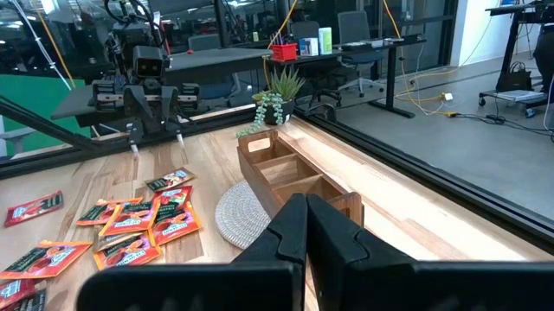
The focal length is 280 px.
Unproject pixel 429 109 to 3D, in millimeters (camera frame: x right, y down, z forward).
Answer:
(1681, -543, 3187)

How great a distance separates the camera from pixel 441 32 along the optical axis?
4.95 metres

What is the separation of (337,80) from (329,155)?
126.64 inches

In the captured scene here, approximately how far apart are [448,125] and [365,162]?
9.027ft

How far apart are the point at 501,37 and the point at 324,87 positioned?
143.27 inches

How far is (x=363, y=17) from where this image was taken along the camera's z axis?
3.51 metres

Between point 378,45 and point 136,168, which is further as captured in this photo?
point 378,45

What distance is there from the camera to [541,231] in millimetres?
284

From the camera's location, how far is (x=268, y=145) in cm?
49.8

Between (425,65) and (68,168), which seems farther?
(425,65)

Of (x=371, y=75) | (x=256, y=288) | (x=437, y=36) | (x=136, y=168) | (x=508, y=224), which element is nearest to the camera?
(x=256, y=288)

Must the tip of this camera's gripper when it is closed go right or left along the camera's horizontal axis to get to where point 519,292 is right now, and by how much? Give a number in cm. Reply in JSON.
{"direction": "right", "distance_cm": 2.0}

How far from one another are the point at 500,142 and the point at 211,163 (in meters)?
2.65

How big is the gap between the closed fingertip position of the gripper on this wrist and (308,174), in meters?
0.29

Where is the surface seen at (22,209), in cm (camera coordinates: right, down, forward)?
(-44.7, 9.1, 47.3)

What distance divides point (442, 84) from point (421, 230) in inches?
177.39

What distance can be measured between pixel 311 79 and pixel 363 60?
2.444ft

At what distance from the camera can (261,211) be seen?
0.39m

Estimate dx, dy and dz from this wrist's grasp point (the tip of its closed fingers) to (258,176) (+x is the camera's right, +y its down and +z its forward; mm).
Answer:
(-44, 9, 267)

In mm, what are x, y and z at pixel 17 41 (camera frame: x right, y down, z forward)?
(-2260, -985, 2357)

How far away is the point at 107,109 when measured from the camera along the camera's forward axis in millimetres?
488

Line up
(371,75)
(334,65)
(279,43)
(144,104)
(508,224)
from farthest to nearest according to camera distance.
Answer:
(371,75), (334,65), (279,43), (144,104), (508,224)

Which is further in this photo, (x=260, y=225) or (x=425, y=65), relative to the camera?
(x=425, y=65)

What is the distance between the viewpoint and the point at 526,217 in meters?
0.30

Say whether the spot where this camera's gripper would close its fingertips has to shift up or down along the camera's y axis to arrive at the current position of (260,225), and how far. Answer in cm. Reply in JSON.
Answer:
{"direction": "down", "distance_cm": 7.1}

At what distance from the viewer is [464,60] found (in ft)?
16.17

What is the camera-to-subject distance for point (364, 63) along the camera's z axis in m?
3.01
